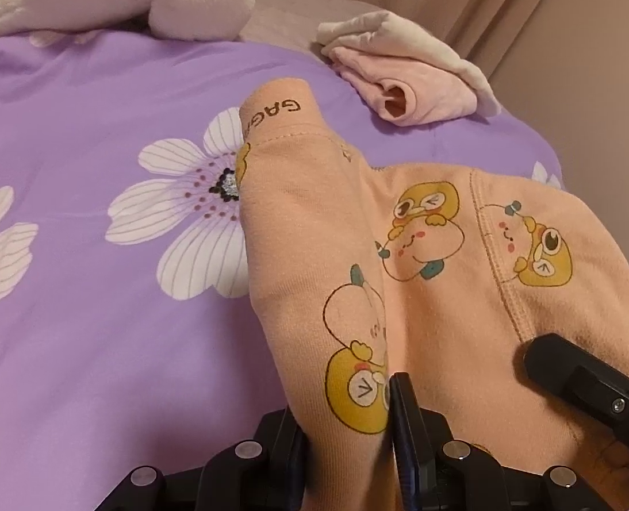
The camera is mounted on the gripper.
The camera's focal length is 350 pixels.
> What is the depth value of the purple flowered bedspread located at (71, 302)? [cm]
21.4
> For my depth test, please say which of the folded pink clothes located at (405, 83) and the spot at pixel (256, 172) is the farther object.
folded pink clothes located at (405, 83)
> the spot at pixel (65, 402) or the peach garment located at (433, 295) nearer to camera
peach garment located at (433, 295)
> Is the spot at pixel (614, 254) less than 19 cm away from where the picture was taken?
yep
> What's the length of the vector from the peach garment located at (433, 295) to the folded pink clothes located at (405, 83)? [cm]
39.4
